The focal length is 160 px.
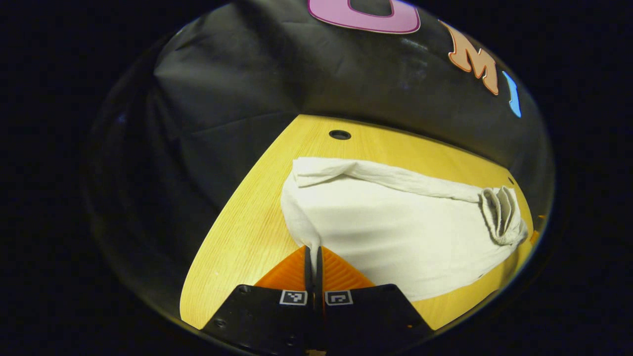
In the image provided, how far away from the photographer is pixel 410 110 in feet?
1.23

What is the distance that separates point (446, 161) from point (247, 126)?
59.0 cm

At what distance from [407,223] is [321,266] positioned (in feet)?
0.45

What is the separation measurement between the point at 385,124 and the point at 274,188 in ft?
1.41

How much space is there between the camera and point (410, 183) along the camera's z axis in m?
0.23

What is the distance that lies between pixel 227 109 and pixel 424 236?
0.53 meters

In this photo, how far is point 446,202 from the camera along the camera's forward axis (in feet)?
0.68

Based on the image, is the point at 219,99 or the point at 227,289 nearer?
the point at 227,289

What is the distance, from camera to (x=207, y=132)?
0.35 meters

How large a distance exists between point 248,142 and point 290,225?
38.2 centimetres

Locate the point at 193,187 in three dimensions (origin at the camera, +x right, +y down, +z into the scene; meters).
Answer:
(-0.422, 0.023, 0.424)

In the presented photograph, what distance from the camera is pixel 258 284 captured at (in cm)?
7.7

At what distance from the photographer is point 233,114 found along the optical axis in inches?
14.47

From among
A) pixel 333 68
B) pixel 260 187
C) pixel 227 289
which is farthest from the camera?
pixel 333 68

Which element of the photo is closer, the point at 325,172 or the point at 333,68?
the point at 325,172

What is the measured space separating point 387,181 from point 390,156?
0.12 metres

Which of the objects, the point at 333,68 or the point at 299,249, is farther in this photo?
the point at 333,68

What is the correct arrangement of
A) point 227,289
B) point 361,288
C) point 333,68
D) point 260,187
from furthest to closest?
point 333,68 → point 260,187 → point 227,289 → point 361,288

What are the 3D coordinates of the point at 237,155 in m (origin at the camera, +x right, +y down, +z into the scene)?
(-0.250, -0.093, 0.452)

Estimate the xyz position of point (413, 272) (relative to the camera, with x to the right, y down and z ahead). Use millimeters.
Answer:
(109, 117, 124)

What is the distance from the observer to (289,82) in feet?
1.16

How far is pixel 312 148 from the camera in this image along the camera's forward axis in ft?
1.07

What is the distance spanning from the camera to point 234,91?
324 millimetres
